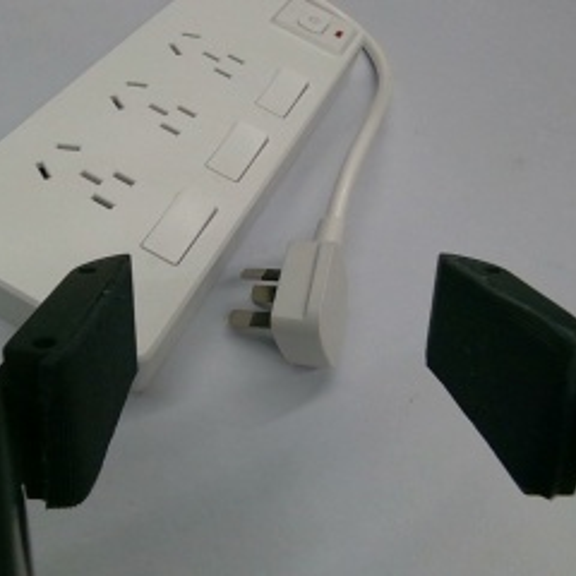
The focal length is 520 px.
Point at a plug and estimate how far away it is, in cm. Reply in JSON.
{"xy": [301, 296], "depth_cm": 16.3}
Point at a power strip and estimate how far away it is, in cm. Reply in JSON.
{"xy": [138, 166], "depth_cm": 18.7}
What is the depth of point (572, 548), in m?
0.176
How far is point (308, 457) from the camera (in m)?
0.172
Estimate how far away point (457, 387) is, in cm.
9.9
